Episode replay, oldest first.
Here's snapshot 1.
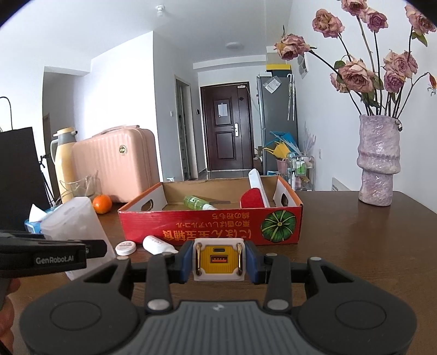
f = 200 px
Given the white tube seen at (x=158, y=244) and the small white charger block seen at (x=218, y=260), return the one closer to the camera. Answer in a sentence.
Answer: The small white charger block is nearer the lens.
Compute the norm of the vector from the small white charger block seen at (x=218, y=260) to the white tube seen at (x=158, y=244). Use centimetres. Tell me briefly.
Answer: Approximately 22.1 centimetres.
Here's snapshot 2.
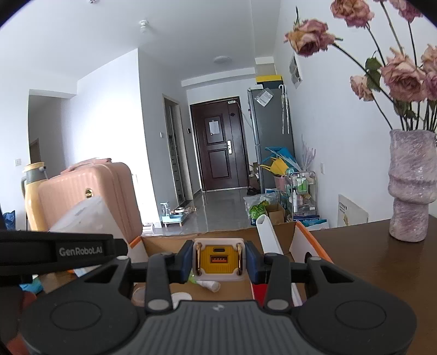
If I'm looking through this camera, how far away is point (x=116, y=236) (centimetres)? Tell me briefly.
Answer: 17.4 centimetres or so.
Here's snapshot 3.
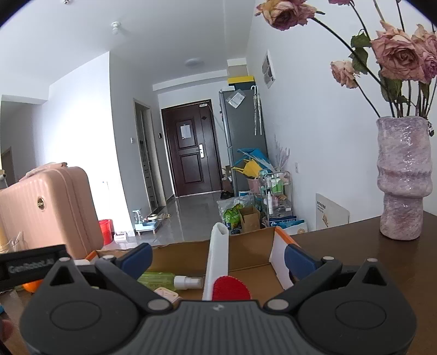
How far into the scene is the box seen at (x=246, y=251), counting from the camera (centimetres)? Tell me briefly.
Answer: Around 32.9 centimetres.
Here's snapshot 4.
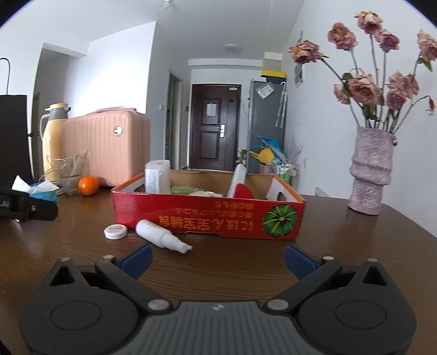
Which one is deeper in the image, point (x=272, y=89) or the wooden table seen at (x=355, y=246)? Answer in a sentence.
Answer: Point (x=272, y=89) is further away.
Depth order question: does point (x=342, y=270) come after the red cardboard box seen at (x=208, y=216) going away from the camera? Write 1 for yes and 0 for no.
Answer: 0
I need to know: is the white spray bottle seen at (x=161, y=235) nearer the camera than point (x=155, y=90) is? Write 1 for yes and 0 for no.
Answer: 1
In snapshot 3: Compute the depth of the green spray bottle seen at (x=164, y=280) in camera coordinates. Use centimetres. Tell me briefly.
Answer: Approximately 29.1 centimetres.
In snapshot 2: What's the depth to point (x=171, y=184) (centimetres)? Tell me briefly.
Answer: Close to 339.6 centimetres.
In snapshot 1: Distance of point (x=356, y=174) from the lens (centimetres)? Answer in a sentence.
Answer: The depth is 97.6 centimetres.
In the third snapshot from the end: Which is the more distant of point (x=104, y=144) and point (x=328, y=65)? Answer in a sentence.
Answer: That's point (x=104, y=144).
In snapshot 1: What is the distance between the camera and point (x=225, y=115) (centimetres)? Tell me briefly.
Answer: Estimated at 458.1 centimetres.
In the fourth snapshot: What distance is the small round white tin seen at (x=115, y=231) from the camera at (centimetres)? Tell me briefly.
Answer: Approximately 30.6 centimetres.
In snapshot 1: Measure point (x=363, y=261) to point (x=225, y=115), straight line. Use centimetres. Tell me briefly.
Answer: Roughly 479.3 centimetres in a straight line.
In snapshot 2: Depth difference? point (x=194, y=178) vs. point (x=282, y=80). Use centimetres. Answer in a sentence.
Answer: Point (x=194, y=178) sits 199.1 centimetres further back.
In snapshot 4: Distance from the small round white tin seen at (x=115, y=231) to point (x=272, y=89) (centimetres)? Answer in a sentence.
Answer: It comes to 307.0 centimetres.
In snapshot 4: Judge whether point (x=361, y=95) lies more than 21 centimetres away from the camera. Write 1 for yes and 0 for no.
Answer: 1
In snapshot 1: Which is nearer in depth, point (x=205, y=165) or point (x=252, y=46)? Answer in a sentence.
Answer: It looks like point (x=252, y=46) is nearer.
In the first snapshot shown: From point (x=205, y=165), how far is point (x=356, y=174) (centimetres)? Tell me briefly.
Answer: ~425.1 centimetres
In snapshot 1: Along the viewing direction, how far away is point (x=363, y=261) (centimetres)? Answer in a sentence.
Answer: I'd say 25.0 centimetres.
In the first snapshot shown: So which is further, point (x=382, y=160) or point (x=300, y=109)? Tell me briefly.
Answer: Point (x=300, y=109).
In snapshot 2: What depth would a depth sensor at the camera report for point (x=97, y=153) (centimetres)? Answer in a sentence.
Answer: It's about 275.6 centimetres away.
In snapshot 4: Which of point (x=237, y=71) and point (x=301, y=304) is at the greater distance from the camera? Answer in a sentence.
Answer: The farther one is point (x=237, y=71).
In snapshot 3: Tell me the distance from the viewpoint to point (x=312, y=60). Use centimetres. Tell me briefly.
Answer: Roughly 89.7 centimetres from the viewpoint.
